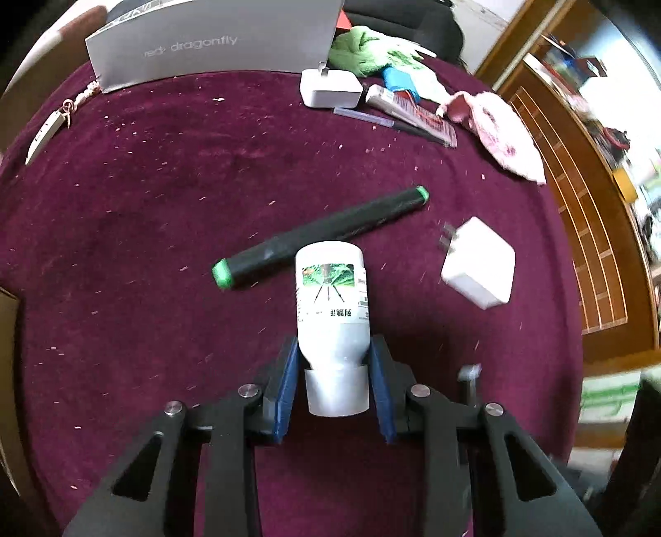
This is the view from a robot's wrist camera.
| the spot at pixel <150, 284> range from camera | 11.1 centimeters |
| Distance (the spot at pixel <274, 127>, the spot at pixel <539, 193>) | 28.9 centimeters |
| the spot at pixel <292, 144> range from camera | 15.5 centimeters |
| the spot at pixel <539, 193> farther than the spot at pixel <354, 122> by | 3.3 centimeters |
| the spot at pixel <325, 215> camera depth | 14.4 centimeters |
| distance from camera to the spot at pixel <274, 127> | 15.7 centimeters |
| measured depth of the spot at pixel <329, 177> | 15.3 centimeters |
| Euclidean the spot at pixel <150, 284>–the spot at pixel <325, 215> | 10.7 centimeters |
